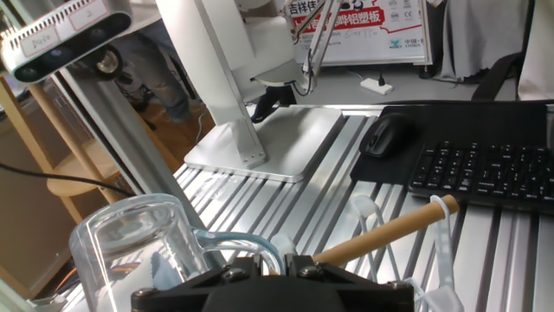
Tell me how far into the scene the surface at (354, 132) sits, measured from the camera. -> about 71.5 centimeters
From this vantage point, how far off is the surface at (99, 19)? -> about 23.7 centimeters
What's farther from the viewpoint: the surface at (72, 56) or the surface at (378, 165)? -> the surface at (378, 165)
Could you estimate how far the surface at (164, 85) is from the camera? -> about 151.8 centimeters
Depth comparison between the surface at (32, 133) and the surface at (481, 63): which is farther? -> the surface at (481, 63)
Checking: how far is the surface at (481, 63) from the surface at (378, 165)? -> about 185.0 centimeters
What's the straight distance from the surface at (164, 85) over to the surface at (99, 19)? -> about 133.6 centimeters
